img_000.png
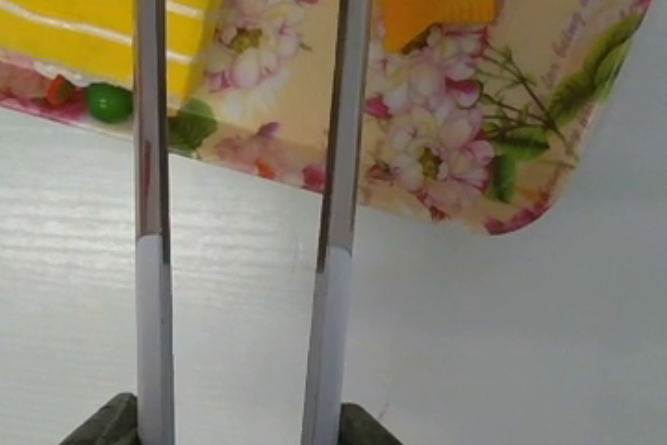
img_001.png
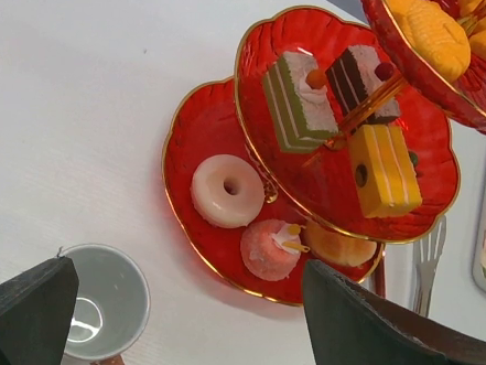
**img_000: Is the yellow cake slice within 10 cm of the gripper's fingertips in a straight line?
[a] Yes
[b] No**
[b] No

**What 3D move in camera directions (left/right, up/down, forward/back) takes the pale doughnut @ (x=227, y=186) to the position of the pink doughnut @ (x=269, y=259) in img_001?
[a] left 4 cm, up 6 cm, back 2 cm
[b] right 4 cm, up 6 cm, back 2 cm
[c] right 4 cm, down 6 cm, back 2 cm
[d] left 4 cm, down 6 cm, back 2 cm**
[c] right 4 cm, down 6 cm, back 2 cm

